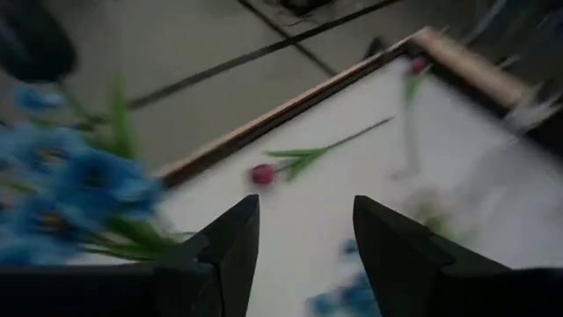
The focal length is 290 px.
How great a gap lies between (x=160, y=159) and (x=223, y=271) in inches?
62.48

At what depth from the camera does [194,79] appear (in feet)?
6.125

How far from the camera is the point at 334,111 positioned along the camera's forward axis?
58.5 cm

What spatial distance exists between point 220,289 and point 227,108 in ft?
5.815

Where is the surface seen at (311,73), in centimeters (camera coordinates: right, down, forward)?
(20.5, -63.0, 204.5)

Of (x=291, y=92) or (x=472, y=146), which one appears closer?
(x=472, y=146)

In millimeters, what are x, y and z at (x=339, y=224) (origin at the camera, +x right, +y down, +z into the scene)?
(89, 98, 447)

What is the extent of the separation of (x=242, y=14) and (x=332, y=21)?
0.783 m

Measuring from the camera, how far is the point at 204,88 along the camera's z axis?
1838 millimetres

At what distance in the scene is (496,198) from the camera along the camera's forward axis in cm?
51.7

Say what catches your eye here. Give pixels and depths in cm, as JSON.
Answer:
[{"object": "blue blossoms", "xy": [62, 186], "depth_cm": 12.2}]

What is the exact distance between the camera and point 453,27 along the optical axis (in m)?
2.700

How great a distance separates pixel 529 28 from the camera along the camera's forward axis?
2630mm

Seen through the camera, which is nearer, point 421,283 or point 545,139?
point 421,283

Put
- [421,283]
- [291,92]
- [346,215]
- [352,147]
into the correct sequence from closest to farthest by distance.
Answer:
[421,283], [346,215], [352,147], [291,92]

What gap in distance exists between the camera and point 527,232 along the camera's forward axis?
48.4cm

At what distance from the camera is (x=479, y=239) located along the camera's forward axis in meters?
0.464

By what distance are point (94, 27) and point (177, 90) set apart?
0.898 m
